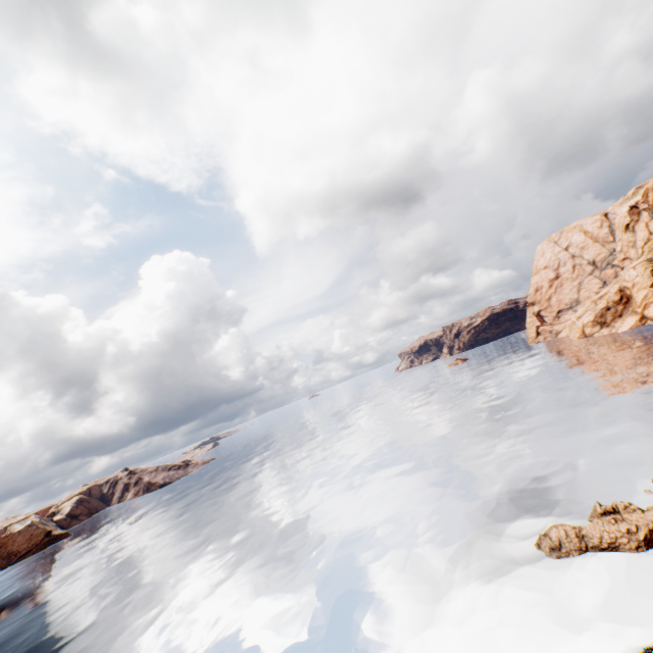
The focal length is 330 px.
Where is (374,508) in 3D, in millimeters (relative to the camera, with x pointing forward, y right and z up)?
(30312, 4500, -16909)

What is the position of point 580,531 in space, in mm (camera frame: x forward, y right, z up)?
(16891, 13117, -10583)

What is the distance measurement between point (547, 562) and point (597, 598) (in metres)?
2.90

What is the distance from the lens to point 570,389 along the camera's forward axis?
41.2 meters

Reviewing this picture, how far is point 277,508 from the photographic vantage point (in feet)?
136

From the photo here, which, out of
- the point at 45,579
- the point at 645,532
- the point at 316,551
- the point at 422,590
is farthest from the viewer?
the point at 45,579

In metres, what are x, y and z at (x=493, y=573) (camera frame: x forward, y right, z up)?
(17.20, 8.79, -13.04)

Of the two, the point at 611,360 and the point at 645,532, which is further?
the point at 611,360

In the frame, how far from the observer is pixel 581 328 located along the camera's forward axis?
71.8m

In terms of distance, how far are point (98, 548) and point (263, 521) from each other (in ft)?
144

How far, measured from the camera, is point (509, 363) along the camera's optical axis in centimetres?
7675

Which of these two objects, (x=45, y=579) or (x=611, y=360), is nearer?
(x=611, y=360)

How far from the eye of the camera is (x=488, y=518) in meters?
22.0

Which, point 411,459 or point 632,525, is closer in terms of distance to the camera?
point 632,525

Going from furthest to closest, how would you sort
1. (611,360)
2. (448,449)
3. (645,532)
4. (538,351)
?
1. (538,351)
2. (611,360)
3. (448,449)
4. (645,532)

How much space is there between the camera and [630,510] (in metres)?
16.8

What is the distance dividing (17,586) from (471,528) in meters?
78.4

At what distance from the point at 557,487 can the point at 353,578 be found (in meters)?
15.1

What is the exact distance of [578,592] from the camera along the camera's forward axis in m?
14.3

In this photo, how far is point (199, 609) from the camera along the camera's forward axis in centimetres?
2539

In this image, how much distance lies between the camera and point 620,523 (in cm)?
1605

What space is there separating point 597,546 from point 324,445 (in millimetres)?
57088

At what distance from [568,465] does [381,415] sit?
5445 centimetres
